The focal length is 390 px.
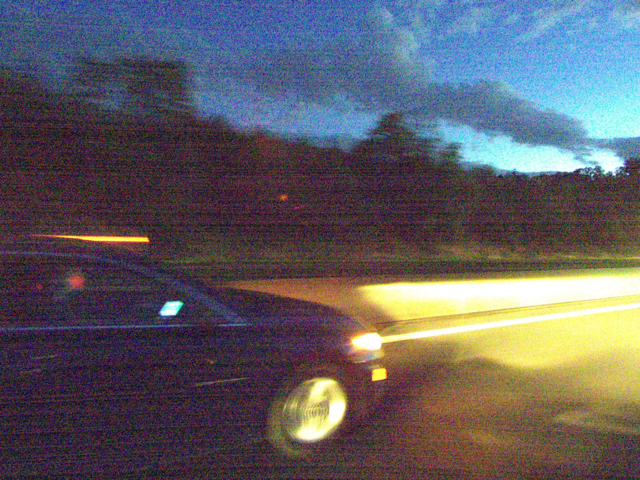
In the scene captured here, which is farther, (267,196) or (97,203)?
(267,196)

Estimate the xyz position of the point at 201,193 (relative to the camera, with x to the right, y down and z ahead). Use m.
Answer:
(-9.67, -3.64, 32.22)

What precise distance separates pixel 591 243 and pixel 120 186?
2484 inches

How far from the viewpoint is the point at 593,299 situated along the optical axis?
1136cm

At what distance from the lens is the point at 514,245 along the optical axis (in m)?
48.1

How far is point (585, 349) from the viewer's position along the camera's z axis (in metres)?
5.63

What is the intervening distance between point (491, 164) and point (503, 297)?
58.1 m

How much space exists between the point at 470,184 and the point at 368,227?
13693 mm

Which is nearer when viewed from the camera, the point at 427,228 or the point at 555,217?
the point at 427,228

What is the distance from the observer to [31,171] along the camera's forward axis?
24.1 m

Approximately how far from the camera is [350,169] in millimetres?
39110

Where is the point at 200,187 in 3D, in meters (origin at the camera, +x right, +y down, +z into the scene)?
(-9.88, -4.20, 32.41)

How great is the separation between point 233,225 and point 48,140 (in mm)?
13337

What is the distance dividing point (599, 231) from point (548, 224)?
13.0m

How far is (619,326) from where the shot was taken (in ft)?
24.2

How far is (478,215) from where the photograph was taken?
158ft

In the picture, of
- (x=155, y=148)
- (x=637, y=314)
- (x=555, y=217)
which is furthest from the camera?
(x=555, y=217)

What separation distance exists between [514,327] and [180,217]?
26.6 meters

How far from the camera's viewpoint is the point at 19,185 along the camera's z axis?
2413 cm

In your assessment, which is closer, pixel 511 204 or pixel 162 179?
pixel 162 179

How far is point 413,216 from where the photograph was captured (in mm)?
41569

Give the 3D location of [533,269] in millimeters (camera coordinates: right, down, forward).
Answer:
(5648, 741, 10459)

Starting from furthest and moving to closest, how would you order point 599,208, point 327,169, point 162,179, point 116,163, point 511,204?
point 599,208, point 511,204, point 327,169, point 162,179, point 116,163
